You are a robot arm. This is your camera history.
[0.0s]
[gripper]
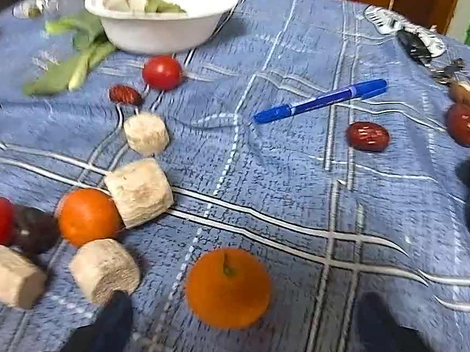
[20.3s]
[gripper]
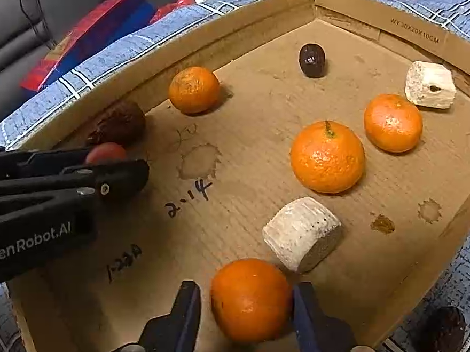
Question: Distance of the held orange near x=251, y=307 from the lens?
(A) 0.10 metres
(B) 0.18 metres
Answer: A

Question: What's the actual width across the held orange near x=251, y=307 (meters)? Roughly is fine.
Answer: 0.03 metres

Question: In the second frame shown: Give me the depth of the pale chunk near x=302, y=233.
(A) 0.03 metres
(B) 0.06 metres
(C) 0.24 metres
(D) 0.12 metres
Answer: D

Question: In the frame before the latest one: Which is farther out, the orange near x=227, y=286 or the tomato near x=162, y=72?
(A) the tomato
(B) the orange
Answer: A

